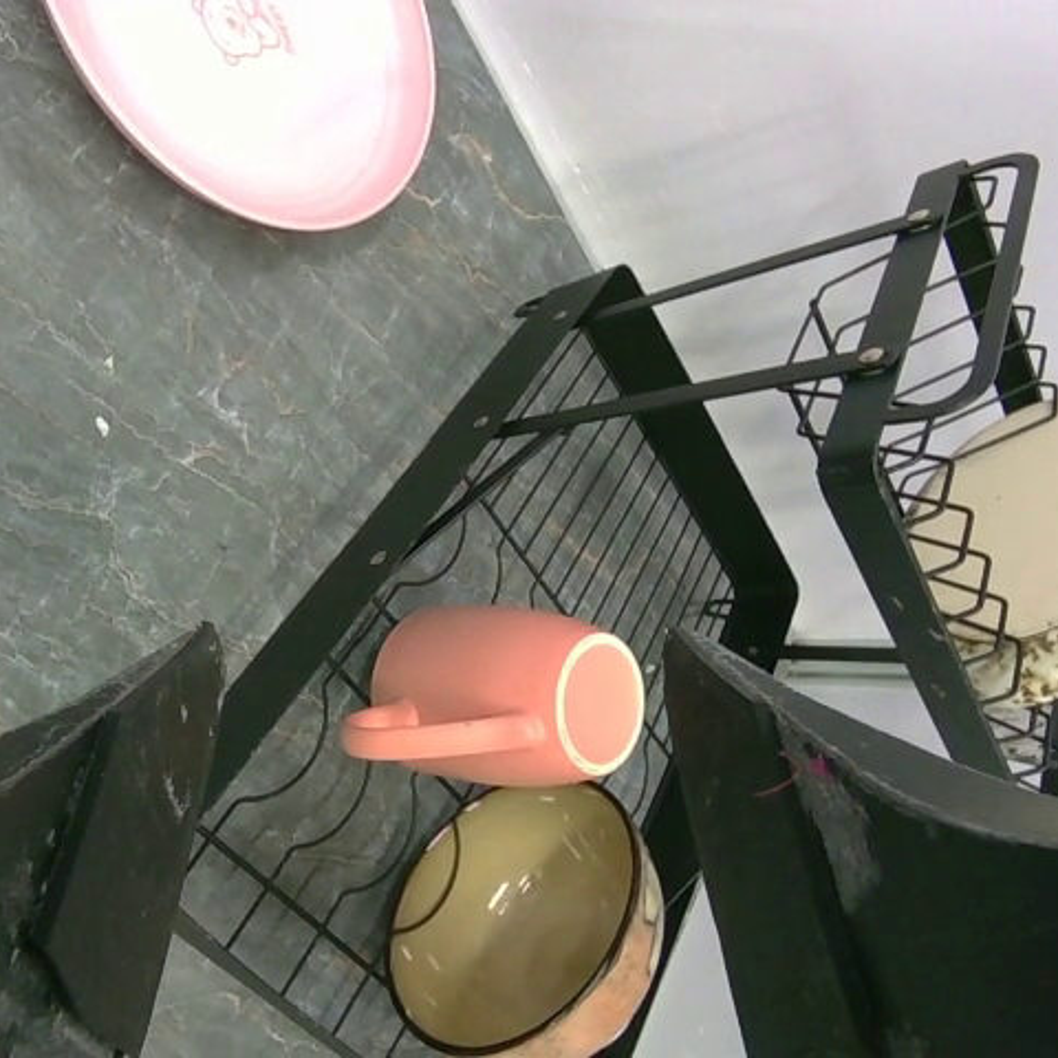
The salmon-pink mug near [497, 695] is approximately 7.5 cm in width.
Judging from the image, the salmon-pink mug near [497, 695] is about 12.0 cm long.
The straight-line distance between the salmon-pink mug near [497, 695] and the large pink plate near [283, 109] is 30.2 cm.
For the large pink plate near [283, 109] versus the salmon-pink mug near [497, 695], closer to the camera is the salmon-pink mug.
